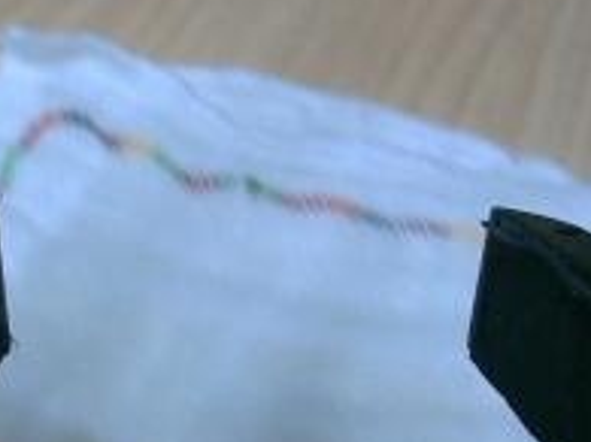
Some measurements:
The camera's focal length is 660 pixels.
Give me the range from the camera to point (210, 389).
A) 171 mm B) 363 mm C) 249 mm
A
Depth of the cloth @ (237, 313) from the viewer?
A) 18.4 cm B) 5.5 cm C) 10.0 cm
A
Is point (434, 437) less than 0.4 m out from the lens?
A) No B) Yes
B
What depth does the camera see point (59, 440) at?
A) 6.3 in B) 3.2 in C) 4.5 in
A
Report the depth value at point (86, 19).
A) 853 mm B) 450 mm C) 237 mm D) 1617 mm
C
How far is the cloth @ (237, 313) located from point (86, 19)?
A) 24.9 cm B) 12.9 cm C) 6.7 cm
B
